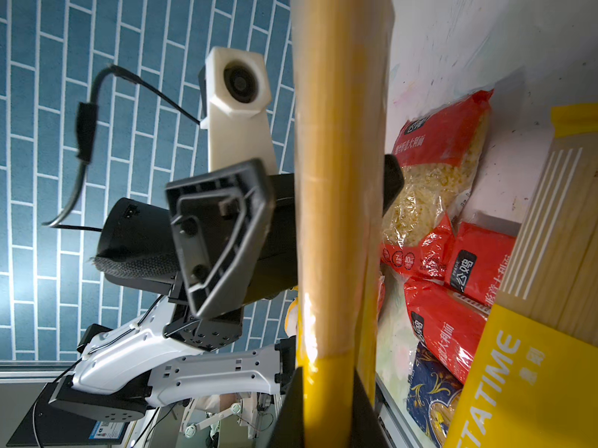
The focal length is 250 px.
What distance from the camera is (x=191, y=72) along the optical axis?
594 millimetres

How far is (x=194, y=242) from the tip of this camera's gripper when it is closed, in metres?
0.07

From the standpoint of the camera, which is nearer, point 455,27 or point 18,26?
point 455,27

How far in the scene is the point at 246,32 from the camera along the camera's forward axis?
0.60 meters

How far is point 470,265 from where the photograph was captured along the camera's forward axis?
0.777ft

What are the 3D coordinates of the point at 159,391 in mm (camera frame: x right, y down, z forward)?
(-195, 223, 370)

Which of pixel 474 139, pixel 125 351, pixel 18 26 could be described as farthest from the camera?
pixel 18 26

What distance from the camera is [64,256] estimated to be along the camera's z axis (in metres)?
0.62

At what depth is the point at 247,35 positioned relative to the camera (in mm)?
599

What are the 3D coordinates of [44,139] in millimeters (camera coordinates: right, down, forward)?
(-509, -158, 570)

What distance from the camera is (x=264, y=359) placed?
399 mm

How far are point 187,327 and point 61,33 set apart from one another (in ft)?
2.07

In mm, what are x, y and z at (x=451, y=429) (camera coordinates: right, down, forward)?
(130, 163, 197)

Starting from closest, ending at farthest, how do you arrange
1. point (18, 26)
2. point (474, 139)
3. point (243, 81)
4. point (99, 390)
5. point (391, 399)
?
point (243, 81), point (474, 139), point (99, 390), point (391, 399), point (18, 26)

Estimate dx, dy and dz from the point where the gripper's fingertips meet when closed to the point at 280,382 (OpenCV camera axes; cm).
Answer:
(-3.4, 17.1, 28.7)

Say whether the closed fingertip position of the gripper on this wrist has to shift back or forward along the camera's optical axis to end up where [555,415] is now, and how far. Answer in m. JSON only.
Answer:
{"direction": "forward", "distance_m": 0.046}

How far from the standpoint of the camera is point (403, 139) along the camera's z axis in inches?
13.81

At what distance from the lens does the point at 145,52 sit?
572 mm

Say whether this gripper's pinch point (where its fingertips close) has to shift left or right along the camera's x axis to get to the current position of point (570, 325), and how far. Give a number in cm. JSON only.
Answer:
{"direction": "right", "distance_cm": 16.8}

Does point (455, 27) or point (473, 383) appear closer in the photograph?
point (473, 383)

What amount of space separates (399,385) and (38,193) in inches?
30.62

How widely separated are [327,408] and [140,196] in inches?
26.85

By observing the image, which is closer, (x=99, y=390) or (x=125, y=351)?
(x=125, y=351)

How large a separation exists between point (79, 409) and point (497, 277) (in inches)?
19.34

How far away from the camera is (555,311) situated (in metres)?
0.15

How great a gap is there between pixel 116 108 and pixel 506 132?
69.9 cm

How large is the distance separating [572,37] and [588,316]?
231mm
